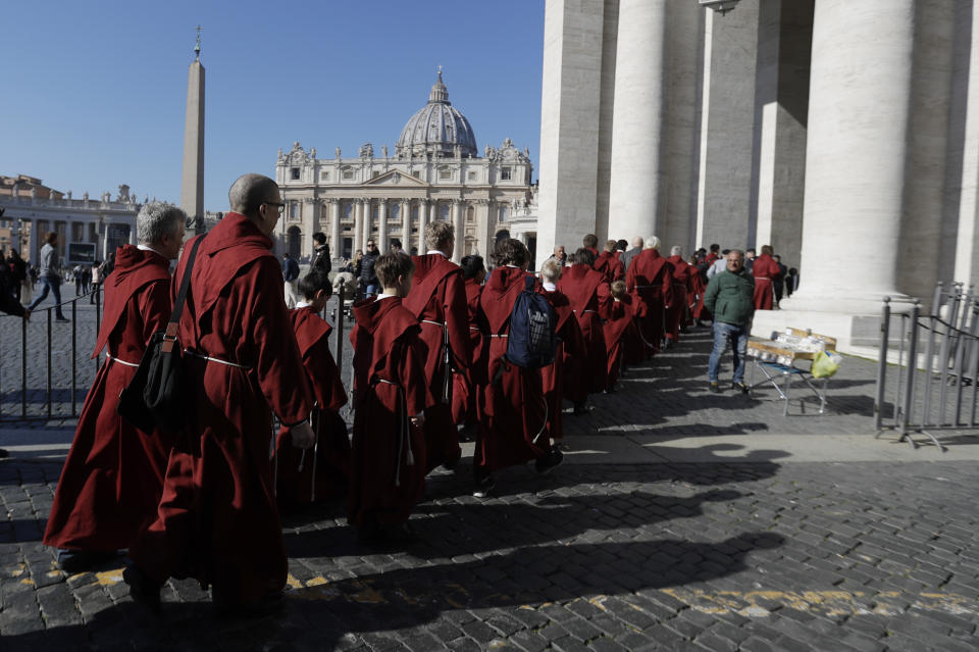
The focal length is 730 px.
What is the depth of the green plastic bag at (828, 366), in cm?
648.4
